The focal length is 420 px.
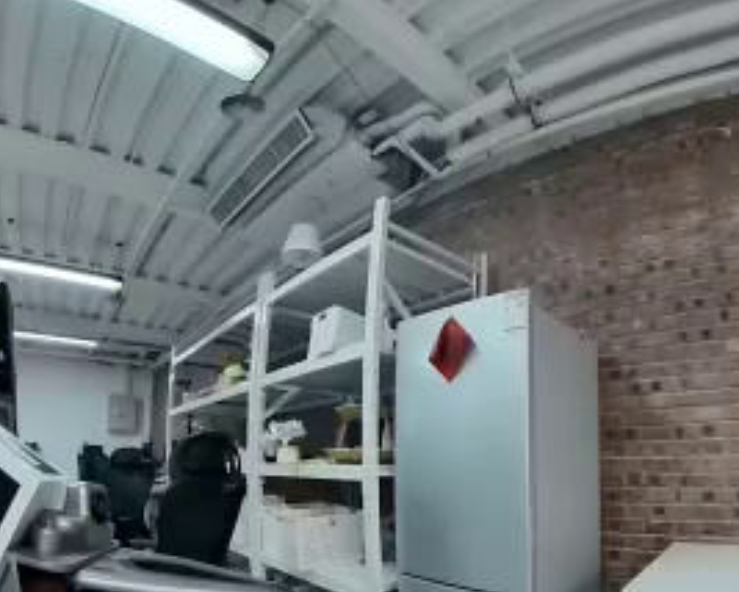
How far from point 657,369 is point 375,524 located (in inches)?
45.22

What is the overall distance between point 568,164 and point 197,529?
6.947ft

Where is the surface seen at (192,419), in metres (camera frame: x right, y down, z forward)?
(-1.607, 0.986, 3.799)

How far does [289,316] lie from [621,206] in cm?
178.5

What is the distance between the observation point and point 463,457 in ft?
3.622

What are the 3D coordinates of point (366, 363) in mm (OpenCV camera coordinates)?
(-14, 226, 1478)

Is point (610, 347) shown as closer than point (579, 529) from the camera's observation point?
No

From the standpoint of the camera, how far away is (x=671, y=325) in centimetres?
125.7

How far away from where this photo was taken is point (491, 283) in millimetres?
2018

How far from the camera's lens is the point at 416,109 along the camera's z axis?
2.176 metres

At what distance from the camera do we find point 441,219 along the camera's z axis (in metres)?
2.457

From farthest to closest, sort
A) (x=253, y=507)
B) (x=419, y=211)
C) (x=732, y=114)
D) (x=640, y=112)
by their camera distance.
1. (x=419, y=211)
2. (x=253, y=507)
3. (x=640, y=112)
4. (x=732, y=114)

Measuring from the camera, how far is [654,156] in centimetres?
153.7

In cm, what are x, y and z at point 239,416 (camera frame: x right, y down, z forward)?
(-106.3, 89.3, 343.0)

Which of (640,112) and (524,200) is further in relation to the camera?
(524,200)

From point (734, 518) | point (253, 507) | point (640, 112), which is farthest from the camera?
point (253, 507)

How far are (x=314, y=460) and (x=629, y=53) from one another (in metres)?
2.005

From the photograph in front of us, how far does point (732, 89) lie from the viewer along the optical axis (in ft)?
4.361

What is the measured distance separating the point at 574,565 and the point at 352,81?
2.465m

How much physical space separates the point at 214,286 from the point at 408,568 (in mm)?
4453

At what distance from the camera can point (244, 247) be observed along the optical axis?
4.189 metres

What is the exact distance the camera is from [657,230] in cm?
142.2

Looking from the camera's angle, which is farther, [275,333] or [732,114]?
[275,333]
